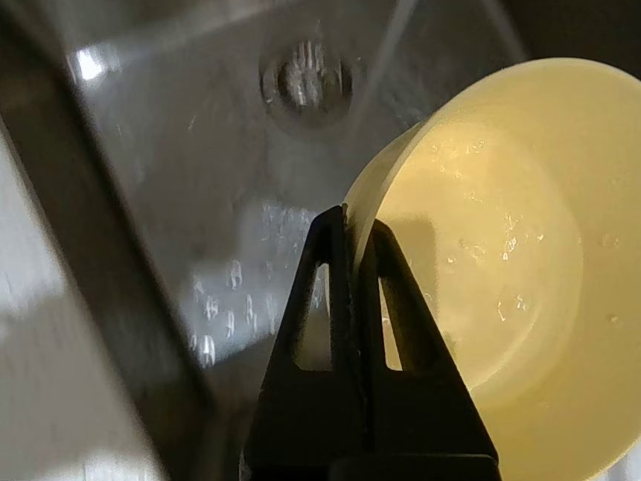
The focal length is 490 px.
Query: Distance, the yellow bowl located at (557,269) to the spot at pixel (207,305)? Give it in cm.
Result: 37.1 cm
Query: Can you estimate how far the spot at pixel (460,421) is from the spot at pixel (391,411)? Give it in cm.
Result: 1.1 cm
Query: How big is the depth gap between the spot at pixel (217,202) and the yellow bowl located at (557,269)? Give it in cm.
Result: 33.0 cm
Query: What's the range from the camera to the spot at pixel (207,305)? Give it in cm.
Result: 48.5 cm
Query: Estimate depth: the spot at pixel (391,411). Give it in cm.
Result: 7.8 cm
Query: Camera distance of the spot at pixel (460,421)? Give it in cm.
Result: 7.7 cm
